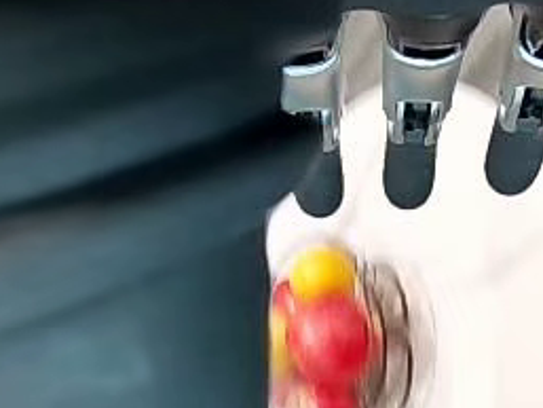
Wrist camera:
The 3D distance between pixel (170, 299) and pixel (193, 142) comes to 0.6 inches.
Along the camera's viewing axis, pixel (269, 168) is 2.5 inches out.
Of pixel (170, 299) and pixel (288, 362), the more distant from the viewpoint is pixel (288, 362).
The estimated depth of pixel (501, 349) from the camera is 18.9 inches.
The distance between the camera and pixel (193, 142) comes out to 2.3 inches.
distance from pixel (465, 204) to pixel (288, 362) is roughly 8.8 inches
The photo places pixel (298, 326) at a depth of 23.3 inches.
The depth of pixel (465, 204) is 21.7 inches.
